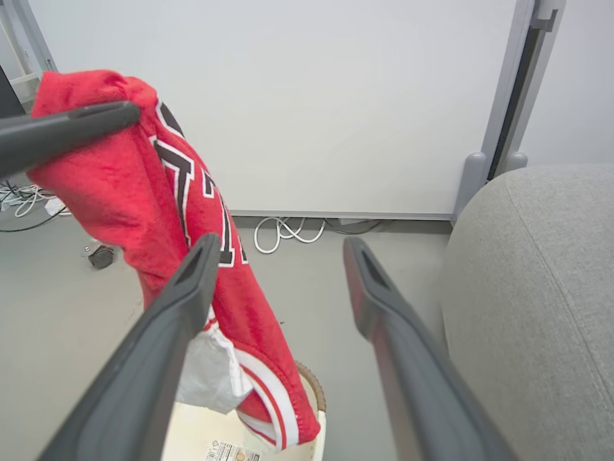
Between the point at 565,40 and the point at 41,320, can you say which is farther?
the point at 41,320

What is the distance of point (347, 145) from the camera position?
0.709 metres

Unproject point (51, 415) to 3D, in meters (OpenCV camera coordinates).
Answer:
(-0.465, 0.340, 0.521)

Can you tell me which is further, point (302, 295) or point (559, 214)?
point (302, 295)

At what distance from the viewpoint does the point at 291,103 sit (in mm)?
665

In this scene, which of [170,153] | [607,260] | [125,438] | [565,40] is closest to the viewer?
[125,438]

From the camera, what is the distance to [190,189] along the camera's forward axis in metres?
0.157

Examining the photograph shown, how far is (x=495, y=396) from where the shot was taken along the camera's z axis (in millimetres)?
294

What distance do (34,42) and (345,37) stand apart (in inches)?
27.58

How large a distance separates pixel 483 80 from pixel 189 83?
593 millimetres

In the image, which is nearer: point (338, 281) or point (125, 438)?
point (125, 438)

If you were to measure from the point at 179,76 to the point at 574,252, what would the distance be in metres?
0.728

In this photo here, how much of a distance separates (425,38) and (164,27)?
0.504 metres

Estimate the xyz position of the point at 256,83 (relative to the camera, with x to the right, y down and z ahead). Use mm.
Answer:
(-106, -310, 648)

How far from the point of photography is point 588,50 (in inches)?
21.19

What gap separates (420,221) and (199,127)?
63.7 cm

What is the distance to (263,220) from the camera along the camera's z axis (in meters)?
0.947

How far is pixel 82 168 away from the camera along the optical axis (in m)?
0.125

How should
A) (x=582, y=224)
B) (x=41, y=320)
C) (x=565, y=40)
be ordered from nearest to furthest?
(x=582, y=224)
(x=565, y=40)
(x=41, y=320)

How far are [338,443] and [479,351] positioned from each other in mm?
273

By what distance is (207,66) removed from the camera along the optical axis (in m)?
0.638

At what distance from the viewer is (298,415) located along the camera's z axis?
205mm

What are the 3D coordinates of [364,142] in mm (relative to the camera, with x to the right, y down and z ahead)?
(127, -195, 701)
